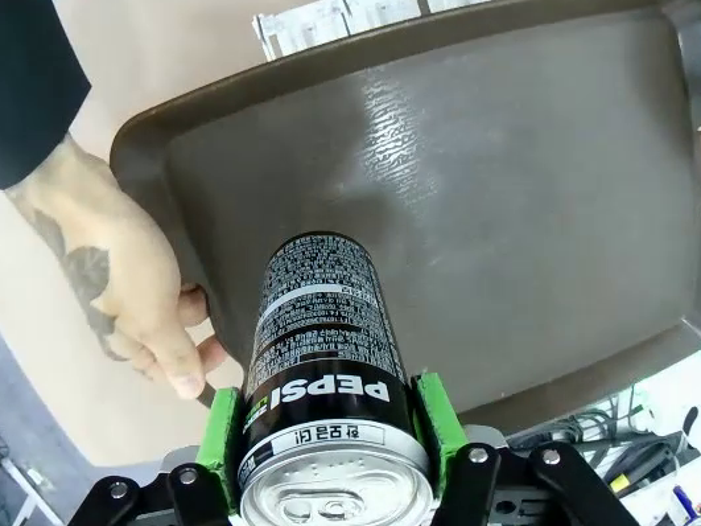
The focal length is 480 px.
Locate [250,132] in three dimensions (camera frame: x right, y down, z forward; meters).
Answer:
(-0.056, -0.073, 0.257)

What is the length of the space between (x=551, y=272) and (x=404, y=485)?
236mm

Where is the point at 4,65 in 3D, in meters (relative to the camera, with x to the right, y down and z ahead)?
(-0.137, -0.079, 0.143)

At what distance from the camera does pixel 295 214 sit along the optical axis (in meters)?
0.276

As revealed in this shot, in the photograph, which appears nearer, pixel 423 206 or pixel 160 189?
pixel 160 189

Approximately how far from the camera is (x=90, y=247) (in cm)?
19.4

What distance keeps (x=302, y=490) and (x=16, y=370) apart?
81.13 inches

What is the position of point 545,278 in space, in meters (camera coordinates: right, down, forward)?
(0.132, 0.010, 0.305)

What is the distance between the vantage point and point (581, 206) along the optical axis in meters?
0.289

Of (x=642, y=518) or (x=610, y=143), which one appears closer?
(x=610, y=143)

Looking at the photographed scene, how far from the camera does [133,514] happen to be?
91 mm

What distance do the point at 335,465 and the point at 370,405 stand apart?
19 millimetres

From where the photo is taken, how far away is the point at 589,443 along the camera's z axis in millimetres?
807

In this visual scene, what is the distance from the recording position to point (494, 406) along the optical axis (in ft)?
1.098

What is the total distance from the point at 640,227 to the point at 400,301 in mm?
182

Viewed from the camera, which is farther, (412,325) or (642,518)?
(642,518)

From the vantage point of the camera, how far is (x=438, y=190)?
0.278m

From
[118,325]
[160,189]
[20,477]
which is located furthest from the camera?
[20,477]

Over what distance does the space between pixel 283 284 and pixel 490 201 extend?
16.0cm

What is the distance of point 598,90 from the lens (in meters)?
0.262

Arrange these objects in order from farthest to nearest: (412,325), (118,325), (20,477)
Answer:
(20,477) > (412,325) > (118,325)

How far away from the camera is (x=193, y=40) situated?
0.412 metres

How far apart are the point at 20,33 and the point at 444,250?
0.255 meters
